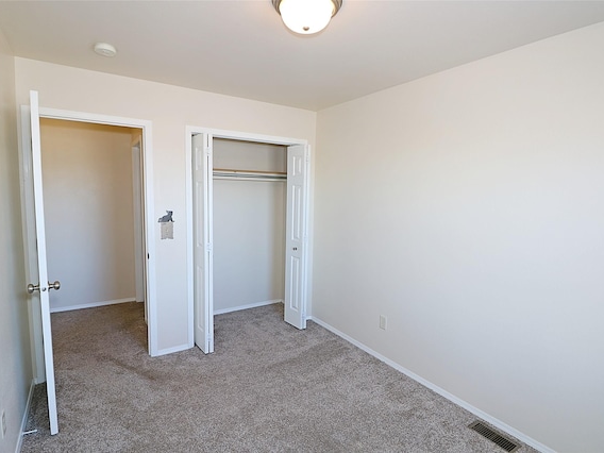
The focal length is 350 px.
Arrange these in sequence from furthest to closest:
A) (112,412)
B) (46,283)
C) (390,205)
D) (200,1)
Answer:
(390,205) → (112,412) → (46,283) → (200,1)

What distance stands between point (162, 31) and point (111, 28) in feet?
0.95

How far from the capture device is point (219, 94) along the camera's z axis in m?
3.39

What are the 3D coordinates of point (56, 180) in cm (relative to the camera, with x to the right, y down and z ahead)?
(-297, -56, 430)

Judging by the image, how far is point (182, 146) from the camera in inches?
128

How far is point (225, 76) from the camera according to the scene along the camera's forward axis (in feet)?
9.35

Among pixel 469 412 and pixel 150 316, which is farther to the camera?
pixel 150 316

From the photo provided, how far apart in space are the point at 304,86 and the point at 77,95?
6.00 ft

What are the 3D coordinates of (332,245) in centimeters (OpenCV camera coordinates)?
(34, 21, 390)

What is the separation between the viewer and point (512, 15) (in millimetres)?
1784

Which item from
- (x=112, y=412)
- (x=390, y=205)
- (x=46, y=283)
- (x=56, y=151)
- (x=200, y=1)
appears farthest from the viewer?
(x=56, y=151)

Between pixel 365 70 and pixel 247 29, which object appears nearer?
pixel 247 29

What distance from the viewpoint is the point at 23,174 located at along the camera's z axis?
2.66 meters

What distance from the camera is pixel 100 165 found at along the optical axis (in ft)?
14.8

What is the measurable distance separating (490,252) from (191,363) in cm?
267

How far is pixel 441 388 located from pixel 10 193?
11.1 feet

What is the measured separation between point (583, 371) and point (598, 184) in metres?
1.07

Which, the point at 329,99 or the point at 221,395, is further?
the point at 329,99

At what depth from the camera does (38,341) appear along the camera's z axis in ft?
9.48

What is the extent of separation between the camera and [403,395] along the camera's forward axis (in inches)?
108

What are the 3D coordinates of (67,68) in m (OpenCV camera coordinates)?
(-1.81, -1.22, 2.74)

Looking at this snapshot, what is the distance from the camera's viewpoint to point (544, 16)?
5.85ft

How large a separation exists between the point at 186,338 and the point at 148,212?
1.31 m
